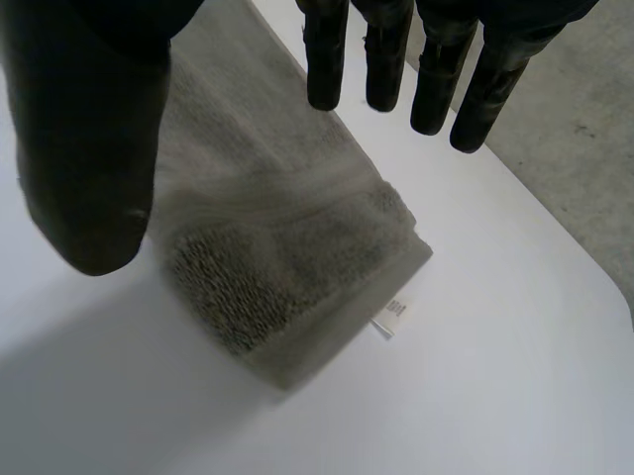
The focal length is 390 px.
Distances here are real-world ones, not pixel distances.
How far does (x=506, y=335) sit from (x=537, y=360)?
0.116 ft

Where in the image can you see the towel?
[278,248]

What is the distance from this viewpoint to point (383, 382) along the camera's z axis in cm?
21.1

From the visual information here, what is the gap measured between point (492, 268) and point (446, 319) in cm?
11.8

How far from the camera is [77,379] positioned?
13.9cm

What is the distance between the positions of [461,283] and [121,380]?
255mm

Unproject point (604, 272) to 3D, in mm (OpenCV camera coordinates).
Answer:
(447, 59, 593)

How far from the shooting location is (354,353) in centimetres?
21.1

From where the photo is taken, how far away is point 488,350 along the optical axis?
281 mm

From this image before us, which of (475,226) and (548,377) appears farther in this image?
(475,226)

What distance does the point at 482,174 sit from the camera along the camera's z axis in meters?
0.513

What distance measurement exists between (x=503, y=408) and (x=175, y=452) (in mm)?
212

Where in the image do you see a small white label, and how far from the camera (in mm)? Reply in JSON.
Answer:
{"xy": [388, 317], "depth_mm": 244}

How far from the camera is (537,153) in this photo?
0.593 meters

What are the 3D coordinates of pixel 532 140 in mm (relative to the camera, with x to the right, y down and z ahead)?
(333, -144, 590)

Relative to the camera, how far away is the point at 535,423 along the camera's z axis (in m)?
0.267

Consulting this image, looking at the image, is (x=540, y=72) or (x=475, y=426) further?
(x=540, y=72)

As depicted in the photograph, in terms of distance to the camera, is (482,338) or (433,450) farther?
(482,338)

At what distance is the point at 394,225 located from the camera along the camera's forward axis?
31.0cm
